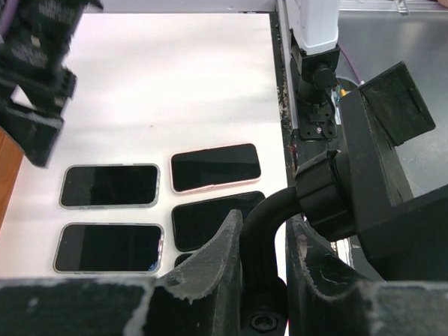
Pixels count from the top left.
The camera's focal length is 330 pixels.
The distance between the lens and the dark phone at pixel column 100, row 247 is 19.0 inches.
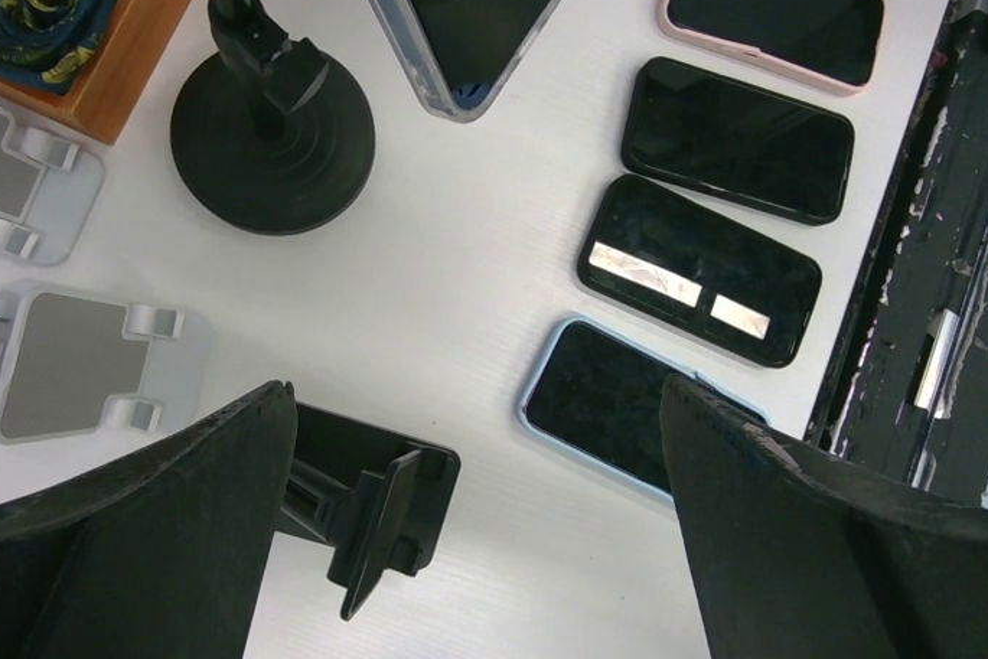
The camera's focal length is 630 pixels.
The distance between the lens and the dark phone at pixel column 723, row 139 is 15.4 inches.
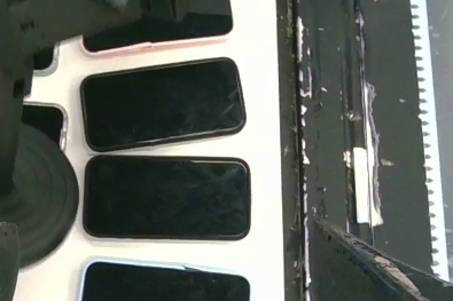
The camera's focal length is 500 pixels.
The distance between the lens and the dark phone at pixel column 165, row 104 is 18.3 inches.
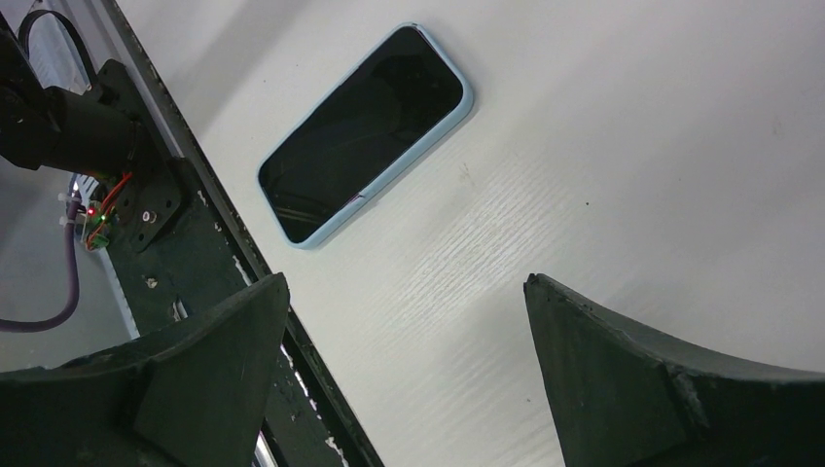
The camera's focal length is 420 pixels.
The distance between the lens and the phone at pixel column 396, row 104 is 9.9 inches.
